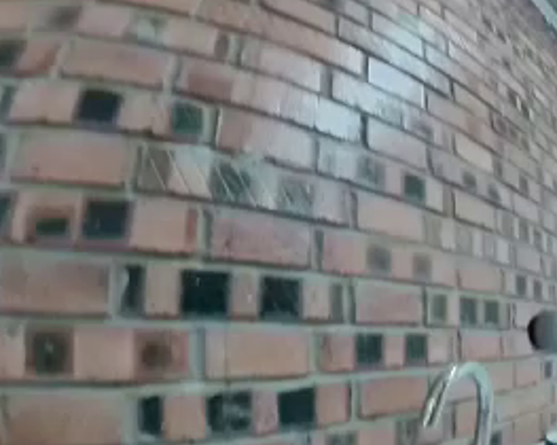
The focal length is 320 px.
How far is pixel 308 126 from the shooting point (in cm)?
42.2

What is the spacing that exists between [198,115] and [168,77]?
0.193 feet

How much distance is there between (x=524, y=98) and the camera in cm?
71.5

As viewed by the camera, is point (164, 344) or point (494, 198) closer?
point (164, 344)

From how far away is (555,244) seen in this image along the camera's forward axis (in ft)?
1.976

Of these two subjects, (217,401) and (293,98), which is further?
(293,98)

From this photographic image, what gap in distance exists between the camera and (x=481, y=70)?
25.56 inches

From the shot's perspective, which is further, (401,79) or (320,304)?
(401,79)

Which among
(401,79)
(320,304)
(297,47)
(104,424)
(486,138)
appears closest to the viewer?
(104,424)

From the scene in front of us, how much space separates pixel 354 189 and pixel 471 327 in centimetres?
29.0

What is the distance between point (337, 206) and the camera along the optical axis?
40.2 cm

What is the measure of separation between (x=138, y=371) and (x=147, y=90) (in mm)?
288

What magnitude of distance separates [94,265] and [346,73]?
1.322 ft

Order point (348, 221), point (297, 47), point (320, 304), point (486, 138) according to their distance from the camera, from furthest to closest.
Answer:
1. point (486, 138)
2. point (297, 47)
3. point (348, 221)
4. point (320, 304)

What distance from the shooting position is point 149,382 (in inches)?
11.04

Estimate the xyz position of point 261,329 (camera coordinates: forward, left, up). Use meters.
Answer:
(0.328, 0.021, -0.109)

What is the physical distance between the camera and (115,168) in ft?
1.090

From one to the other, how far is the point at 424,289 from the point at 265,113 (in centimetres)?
31.1

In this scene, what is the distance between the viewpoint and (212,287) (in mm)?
327

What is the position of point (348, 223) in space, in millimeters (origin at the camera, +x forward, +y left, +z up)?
(400, -85, 1)

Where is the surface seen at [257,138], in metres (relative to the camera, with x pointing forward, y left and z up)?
(0.392, 0.025, 0.096)

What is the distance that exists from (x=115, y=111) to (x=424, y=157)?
415mm

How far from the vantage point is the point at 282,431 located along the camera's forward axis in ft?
0.977
